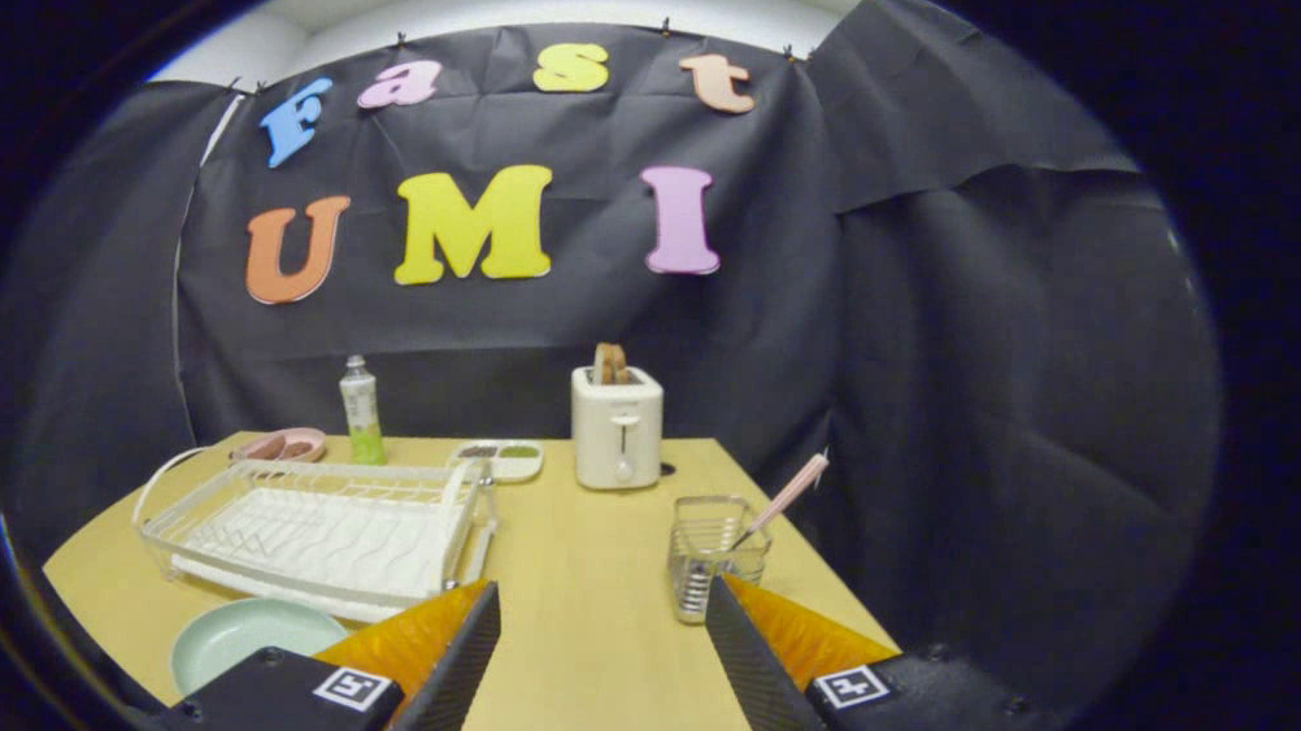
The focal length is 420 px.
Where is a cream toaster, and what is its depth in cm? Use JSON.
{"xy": [616, 408], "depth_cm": 57.4}
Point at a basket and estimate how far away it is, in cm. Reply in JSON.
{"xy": [333, 538], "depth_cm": 40.9}
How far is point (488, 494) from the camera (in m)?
0.487
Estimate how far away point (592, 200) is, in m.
0.758
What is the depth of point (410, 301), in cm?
77.0
